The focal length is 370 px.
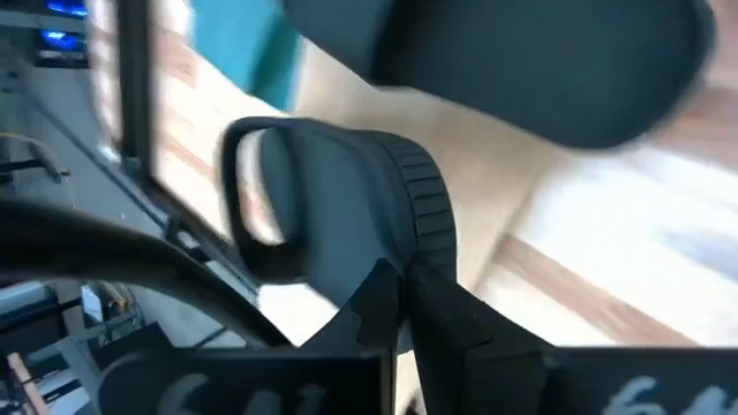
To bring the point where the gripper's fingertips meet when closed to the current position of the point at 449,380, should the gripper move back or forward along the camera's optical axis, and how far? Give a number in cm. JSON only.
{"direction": "back", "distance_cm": 4.3}

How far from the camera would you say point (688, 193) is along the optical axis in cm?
21.1

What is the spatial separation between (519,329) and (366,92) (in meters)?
0.24

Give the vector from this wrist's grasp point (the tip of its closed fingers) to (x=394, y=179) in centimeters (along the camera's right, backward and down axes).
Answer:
(-0.3, -1.2, -2.9)

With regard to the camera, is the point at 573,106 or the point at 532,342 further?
the point at 573,106

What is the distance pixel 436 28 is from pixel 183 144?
476mm

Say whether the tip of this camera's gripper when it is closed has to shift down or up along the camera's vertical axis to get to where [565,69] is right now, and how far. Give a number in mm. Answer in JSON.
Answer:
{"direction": "up", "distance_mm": 82}

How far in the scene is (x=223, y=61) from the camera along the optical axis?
34.8cm

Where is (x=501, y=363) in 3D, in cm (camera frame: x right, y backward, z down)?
(1.8, -5.1, 2.1)

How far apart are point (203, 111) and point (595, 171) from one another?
466mm

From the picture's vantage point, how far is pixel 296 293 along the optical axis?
393 millimetres

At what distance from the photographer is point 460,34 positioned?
0.19 metres

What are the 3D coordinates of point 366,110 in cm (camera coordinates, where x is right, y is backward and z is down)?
(-0.4, -28.0, -7.5)

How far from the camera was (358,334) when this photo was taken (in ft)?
0.20

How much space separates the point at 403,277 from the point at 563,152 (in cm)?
19.9

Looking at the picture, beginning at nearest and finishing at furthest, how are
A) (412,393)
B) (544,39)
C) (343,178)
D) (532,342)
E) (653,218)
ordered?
(532,342) → (343,178) → (544,39) → (653,218) → (412,393)

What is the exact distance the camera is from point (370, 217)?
0.423ft

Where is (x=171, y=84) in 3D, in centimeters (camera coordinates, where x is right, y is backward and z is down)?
(-28.9, -53.4, -18.2)

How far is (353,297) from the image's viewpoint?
0.257ft

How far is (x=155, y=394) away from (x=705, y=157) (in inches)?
10.58

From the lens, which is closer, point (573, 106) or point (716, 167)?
point (573, 106)

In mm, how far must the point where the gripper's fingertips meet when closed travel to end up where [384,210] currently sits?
24

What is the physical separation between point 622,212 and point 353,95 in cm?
20.0

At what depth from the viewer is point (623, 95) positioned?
0.510 feet

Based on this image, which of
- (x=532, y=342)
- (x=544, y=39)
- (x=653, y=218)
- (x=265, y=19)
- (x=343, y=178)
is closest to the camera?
(x=532, y=342)

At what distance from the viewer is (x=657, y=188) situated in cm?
22.0

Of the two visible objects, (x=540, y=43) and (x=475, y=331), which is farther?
(x=540, y=43)
